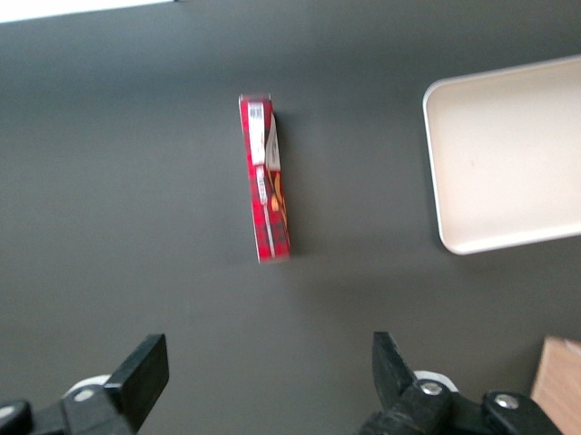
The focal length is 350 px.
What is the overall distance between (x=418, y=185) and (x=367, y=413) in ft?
1.26

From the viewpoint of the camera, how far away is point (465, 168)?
21.62 inches

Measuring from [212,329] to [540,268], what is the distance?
53.9 centimetres

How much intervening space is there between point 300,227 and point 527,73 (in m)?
0.42

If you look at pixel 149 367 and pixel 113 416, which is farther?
pixel 149 367

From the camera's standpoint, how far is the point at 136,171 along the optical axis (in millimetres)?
551

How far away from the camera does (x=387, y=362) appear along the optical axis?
0.12 meters

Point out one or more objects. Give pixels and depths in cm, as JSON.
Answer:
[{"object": "box", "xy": [264, 177], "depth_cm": 44.6}, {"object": "tray", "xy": [508, 153], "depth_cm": 54.7}]

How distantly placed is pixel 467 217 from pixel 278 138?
1.061ft

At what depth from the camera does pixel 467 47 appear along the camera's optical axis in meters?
0.53

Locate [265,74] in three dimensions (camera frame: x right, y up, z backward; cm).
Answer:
(-4.2, 22.5, -53.6)

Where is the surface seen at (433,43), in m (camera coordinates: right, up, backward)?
(0.213, 0.271, -0.530)

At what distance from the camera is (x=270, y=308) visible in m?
0.57

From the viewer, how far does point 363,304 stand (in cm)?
56.9

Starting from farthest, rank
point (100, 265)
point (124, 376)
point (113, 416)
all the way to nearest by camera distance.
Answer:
point (100, 265) → point (124, 376) → point (113, 416)

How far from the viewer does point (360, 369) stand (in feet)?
1.90

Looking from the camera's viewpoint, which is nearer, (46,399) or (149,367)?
(149,367)

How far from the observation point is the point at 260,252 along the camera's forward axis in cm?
46.4
